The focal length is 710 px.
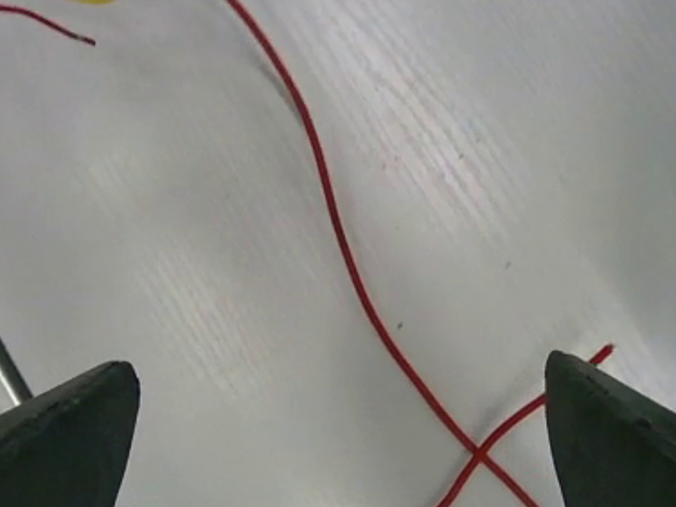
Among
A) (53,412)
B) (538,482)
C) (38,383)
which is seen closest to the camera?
(53,412)

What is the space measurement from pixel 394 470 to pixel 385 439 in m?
0.012

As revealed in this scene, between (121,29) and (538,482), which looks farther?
(121,29)

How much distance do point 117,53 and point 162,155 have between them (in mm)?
44

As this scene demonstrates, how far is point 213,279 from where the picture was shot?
26.8 centimetres

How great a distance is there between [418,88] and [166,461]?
167mm

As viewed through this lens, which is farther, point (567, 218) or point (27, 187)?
point (27, 187)

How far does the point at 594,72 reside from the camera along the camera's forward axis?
25.7cm

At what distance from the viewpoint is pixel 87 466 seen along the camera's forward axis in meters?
0.121

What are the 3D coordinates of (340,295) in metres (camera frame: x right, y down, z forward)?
(0.001, 0.016, 0.262)

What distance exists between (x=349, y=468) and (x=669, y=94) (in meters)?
0.179

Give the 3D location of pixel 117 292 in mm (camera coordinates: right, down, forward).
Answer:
(-83, 15, 271)

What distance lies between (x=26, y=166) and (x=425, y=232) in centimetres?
15.6

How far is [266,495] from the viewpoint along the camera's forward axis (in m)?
0.260

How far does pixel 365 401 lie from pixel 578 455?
0.141 metres

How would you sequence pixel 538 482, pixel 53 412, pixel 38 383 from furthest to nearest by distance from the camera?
pixel 38 383, pixel 538 482, pixel 53 412

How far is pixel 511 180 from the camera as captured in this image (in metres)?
0.258

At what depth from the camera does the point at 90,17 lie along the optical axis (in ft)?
0.918

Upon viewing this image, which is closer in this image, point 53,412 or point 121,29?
point 53,412

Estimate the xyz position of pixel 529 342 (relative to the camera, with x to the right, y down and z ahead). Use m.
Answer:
(0.069, 0.032, 0.253)

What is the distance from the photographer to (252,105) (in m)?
0.270

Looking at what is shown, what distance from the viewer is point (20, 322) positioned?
0.274 metres

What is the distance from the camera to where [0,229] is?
27.8 centimetres
